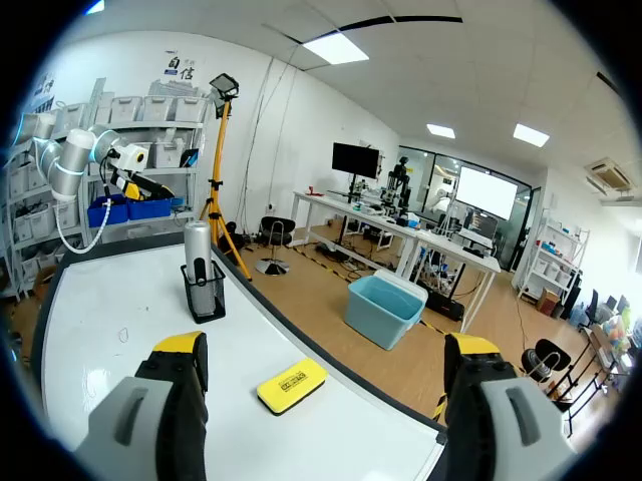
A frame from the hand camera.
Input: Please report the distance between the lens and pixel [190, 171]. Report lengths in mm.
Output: I'd say 1525 millimetres.
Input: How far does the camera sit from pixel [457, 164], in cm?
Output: Close to 446.1 centimetres.
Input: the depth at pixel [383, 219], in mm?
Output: Close to 1934 millimetres.
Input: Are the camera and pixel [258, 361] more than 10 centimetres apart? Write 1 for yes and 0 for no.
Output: 1
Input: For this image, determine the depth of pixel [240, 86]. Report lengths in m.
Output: Roughly 1.906 metres.
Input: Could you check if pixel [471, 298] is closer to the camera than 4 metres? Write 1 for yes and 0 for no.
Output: 1
